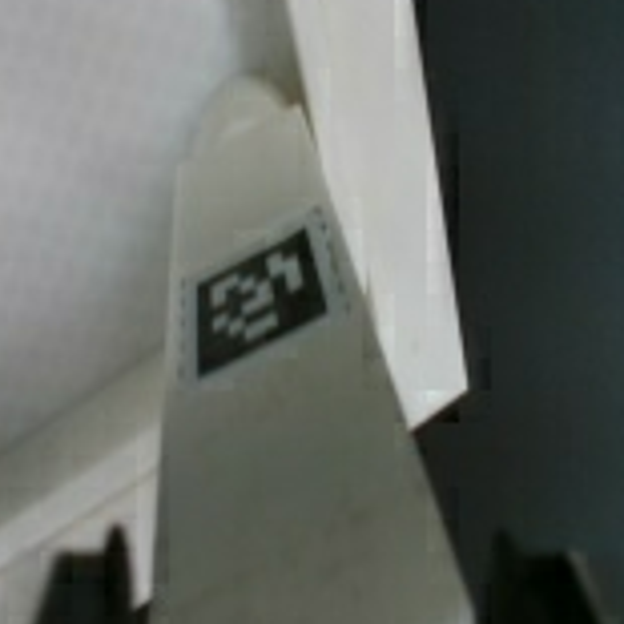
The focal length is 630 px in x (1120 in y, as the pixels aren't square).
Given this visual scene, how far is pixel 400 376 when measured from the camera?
0.571ft

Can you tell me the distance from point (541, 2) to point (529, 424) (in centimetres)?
7.9

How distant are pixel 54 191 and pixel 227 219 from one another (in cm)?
7.1

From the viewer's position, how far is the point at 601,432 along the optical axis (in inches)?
8.78

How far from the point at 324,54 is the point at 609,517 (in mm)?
150

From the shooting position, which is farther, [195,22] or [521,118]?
[521,118]

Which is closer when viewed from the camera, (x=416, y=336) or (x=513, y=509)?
(x=416, y=336)

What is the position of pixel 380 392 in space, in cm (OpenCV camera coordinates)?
(0.9, 0.6, 8.3)

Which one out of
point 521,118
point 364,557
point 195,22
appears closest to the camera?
point 364,557

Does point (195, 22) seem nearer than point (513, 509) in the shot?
Yes

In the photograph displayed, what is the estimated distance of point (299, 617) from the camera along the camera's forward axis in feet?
0.218

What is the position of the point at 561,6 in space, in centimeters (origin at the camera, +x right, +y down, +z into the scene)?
(7.1, -4.9, 18.4)

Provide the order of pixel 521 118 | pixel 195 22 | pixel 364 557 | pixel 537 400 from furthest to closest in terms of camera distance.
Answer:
pixel 537 400 → pixel 521 118 → pixel 195 22 → pixel 364 557

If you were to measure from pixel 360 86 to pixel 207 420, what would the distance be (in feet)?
0.259

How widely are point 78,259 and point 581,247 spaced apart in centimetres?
15.3

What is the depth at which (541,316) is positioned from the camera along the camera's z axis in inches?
8.22

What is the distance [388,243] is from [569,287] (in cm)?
7.5

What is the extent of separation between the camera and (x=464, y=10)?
0.592 feet

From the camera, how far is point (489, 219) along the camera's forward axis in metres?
0.198

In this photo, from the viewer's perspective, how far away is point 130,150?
0.173 meters

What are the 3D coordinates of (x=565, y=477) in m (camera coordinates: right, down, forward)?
(0.086, 0.031, 0.226)

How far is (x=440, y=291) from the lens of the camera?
17.0cm

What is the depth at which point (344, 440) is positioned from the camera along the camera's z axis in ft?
0.261
